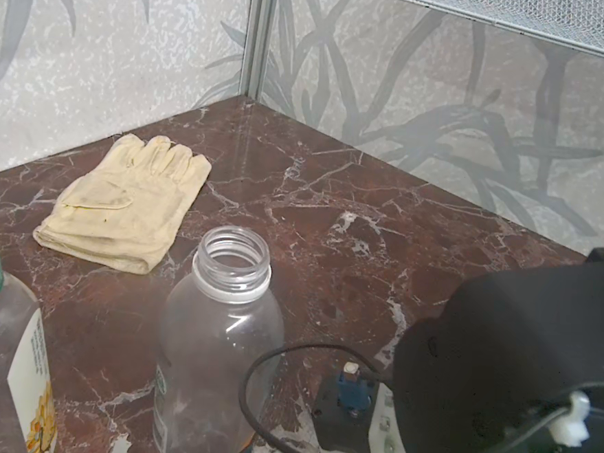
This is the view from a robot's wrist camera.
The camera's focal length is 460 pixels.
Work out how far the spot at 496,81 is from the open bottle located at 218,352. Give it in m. It comes to 0.611 m.
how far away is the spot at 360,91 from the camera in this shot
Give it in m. It's 0.813 m away.
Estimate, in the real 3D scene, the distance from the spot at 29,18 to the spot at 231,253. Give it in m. Around 0.459 m, point to point.
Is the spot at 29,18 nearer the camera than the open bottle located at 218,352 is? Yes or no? No.
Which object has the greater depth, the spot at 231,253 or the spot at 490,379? I think the spot at 231,253.
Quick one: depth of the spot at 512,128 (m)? 0.719 m, roughly.
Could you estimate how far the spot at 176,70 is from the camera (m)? 0.741 m from the camera.
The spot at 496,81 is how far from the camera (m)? 0.709 m.
